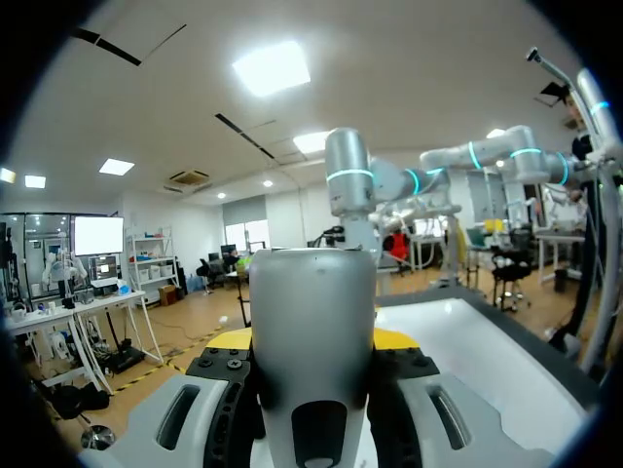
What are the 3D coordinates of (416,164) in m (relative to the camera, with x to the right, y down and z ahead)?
(2.382, -1.830, 4.275)

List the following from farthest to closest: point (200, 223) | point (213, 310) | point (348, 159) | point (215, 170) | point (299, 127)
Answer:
point (200, 223), point (215, 170), point (213, 310), point (299, 127), point (348, 159)

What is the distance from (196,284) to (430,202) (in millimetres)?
5341

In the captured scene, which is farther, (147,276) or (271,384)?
(147,276)

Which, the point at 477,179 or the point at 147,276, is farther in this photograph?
the point at 477,179

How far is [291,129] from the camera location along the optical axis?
2.67 m

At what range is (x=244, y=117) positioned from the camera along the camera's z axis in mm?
2132

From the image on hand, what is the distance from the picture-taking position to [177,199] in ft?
14.37

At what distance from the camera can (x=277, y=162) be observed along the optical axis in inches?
150.86

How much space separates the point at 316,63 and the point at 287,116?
989 millimetres

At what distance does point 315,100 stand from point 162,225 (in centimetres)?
432.3

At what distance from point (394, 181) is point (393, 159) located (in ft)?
13.71

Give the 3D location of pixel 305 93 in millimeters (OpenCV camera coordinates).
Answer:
(-124, -1652, 1876)

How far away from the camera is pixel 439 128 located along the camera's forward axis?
2.62 metres

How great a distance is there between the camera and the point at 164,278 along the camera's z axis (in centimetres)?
355.6

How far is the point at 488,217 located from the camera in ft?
12.18

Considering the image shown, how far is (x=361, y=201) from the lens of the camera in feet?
1.26

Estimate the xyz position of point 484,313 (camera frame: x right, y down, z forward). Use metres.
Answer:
(0.487, 0.210, 0.422)

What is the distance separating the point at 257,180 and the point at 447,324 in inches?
181.42

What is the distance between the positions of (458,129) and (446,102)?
98.6 cm

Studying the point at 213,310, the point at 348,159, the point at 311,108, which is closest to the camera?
the point at 348,159

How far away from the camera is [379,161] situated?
1.454ft

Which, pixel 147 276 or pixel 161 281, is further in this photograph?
pixel 161 281
